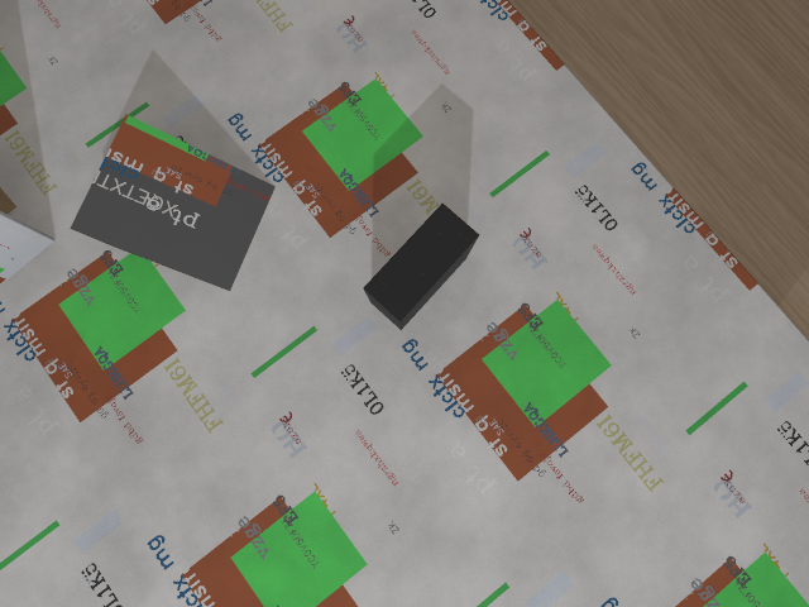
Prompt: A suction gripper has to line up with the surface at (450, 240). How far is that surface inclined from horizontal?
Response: 0°

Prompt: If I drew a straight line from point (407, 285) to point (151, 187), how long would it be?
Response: 17.4 centimetres

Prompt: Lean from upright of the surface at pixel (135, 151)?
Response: 67°

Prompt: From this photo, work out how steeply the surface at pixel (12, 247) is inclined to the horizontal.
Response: 77°

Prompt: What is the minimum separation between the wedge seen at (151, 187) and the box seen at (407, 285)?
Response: 8.9 centimetres

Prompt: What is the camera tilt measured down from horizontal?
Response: 82°

